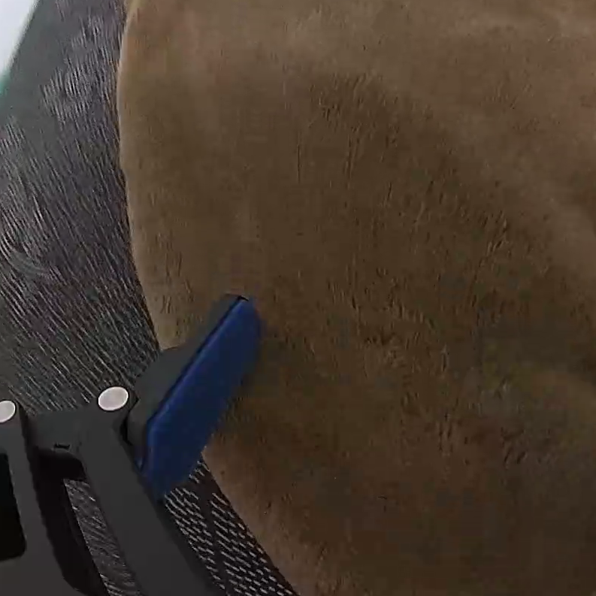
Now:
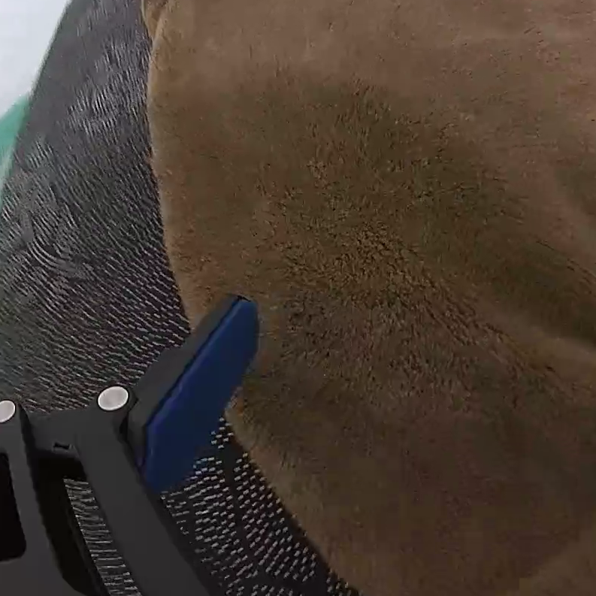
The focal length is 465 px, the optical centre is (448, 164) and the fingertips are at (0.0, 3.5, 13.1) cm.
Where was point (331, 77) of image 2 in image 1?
[319, 63]
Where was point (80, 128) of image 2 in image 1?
[53, 111]
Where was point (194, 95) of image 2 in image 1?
[168, 78]
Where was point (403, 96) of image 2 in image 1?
[400, 88]
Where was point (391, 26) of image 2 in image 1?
[388, 8]
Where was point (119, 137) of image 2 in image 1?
[91, 124]
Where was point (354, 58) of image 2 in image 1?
[345, 42]
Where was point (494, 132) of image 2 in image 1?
[502, 134]
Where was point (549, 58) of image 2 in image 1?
[564, 53]
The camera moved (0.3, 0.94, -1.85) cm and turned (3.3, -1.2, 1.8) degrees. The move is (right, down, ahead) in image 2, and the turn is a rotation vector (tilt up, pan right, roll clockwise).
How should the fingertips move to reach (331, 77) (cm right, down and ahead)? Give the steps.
In image 1: (319, 63)
Lens distortion: small
Corrected for the turn = (319, 63) rotated by (-3.3, 1.2, -1.8) degrees = (328, 95)
Parallax in y = 95 - 77 = 18 px
Pixels from centre = 95 - 164 = -69 px
Depth = (focal length × move down - pixels from centre × move ahead) / parallax = (465 × 0.94 - (-69) × (-1.85)) / 18 = (437.1 - 127.65) / 18 = 309.45 / 18 = 17.2 cm
Right of the camera ≈ -4.5 cm
Down from the camera ≈ -3.4 cm
From the fingertips = (right, down, depth) - fingertips = (-4.5, -3.4, 17.2) - (0.0, 3.5, 13.1) = (-4.5, -6.9, 4.1) cm
Between the fingers? no
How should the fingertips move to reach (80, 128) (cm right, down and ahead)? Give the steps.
In image 1: (53, 111)
Lens distortion: too large to triangulate
Estimated depth ≈ 20.4 cm
Right of the camera ≈ -21.1 cm
Down from the camera ≈ -2.1 cm
From the fingertips = (right, down, depth) - fingertips = (-21.1, -2.1, 20.4) - (0.0, 3.5, 13.1) = (-21.1, -5.6, 7.3) cm
Between the fingers? no
